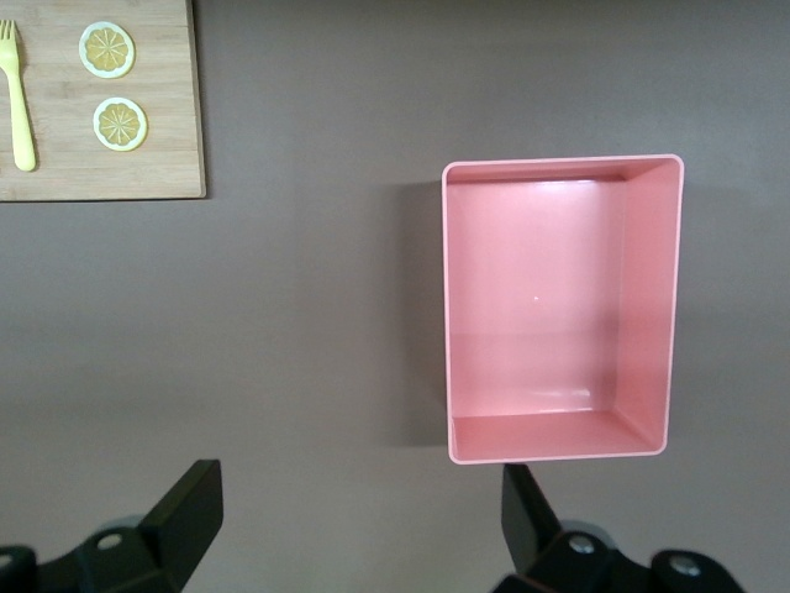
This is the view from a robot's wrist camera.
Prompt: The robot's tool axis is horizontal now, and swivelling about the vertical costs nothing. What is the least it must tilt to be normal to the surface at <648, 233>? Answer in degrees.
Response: 5

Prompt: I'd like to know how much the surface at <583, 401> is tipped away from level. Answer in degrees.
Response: 1

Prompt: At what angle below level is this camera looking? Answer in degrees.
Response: 80

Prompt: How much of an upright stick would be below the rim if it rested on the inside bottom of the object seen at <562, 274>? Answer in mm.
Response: 92

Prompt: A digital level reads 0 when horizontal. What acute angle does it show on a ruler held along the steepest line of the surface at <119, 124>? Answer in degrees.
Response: 1

